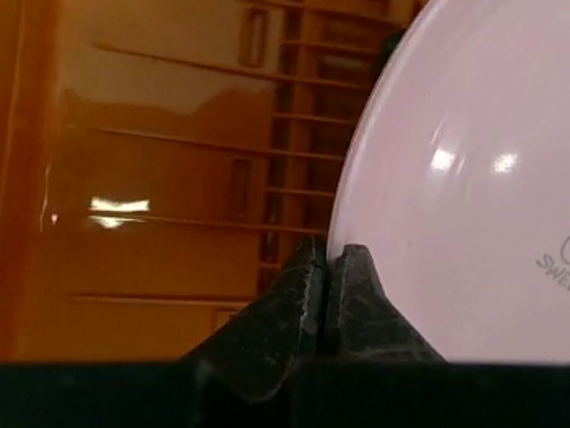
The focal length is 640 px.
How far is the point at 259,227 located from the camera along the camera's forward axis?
265 millimetres

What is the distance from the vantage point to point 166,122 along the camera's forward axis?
0.848ft

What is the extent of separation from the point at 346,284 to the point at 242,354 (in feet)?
0.106

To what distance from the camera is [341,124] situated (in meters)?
0.269

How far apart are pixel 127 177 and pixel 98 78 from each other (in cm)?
3.9

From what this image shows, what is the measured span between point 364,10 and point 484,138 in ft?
0.436

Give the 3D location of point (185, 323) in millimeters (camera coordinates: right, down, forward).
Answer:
(-39, 43, 262)

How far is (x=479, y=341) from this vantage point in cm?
16.8

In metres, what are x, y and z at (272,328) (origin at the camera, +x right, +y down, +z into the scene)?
(-0.002, 0.016, 0.094)

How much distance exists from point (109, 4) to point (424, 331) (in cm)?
17.6

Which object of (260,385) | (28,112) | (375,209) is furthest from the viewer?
(28,112)

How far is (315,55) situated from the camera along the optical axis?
267mm

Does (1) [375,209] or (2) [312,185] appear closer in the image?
(1) [375,209]

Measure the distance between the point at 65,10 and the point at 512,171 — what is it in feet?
0.584

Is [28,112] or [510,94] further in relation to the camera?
[28,112]

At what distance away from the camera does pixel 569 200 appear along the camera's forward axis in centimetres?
16.8

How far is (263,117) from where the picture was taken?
266mm

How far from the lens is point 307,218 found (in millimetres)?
271

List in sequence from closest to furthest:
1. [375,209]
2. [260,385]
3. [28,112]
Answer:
[260,385]
[375,209]
[28,112]

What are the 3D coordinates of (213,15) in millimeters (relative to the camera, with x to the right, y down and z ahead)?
(-29, -81, 260)

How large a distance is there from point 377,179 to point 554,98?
5.6cm

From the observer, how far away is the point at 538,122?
16.0 centimetres

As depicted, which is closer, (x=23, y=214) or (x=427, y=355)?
(x=427, y=355)
